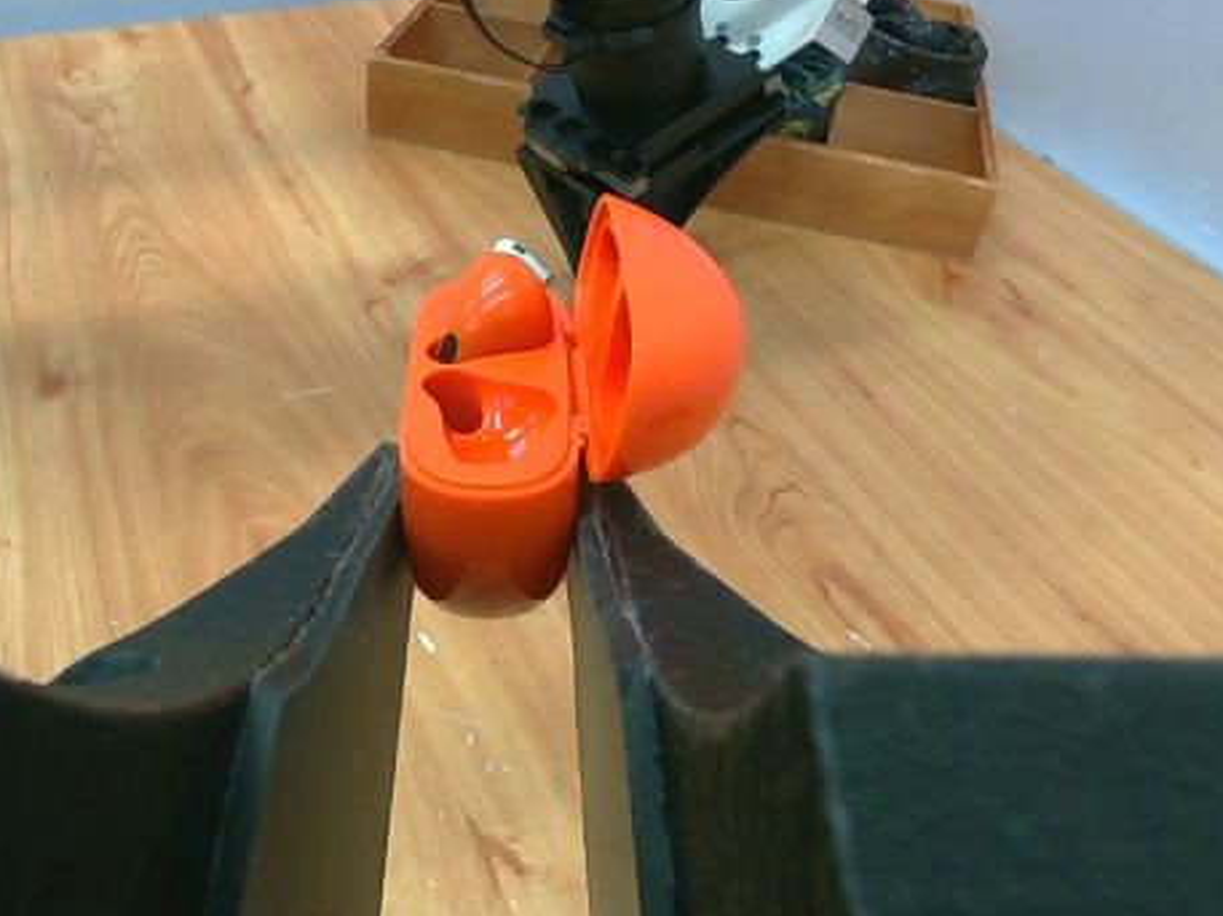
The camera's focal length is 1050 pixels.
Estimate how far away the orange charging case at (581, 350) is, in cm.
12.1
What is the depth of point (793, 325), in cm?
50.4
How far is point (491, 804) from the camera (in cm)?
30.9
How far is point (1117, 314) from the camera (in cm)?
53.6
